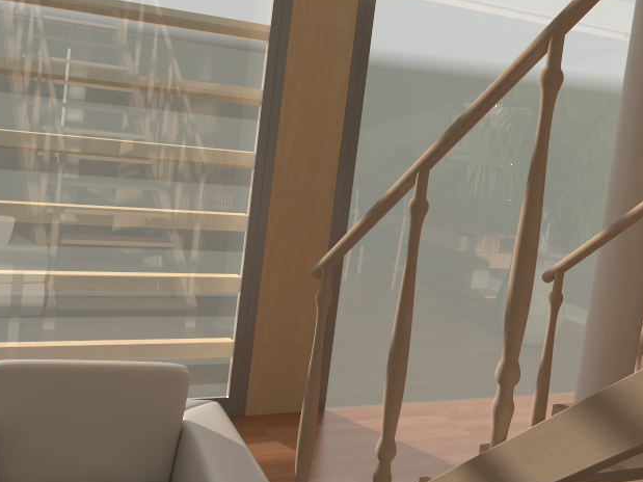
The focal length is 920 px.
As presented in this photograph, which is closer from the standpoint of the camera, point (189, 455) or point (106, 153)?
point (189, 455)

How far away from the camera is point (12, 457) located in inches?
104

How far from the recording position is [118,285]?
4.22 metres

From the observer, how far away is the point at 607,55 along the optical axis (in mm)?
5389

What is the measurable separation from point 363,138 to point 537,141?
109 inches

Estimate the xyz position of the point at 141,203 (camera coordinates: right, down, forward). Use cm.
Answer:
(-82, -17, 419)

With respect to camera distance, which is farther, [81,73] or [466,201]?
[466,201]

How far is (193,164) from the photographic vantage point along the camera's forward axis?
14.0ft

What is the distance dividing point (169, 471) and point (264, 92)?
2121 mm

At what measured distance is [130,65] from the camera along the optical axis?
13.3 ft

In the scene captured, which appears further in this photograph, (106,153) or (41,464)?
(106,153)

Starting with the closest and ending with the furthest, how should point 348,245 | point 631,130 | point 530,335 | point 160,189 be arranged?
point 348,245
point 631,130
point 160,189
point 530,335

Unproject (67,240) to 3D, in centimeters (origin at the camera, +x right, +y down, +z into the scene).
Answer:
(-112, 0, 406)

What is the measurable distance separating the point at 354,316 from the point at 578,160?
1699 millimetres

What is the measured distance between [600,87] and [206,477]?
3.85m

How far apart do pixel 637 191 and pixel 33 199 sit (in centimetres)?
246

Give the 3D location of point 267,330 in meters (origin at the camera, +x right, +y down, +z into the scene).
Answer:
(-0.27, 0.45, 4.62)

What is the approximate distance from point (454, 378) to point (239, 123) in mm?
2000

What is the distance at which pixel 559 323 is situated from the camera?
5600mm

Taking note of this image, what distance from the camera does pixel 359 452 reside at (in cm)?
434

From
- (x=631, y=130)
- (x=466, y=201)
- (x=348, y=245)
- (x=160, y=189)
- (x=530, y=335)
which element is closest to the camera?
(x=348, y=245)

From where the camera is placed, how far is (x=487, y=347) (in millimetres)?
5359

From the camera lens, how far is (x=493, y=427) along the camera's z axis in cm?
203
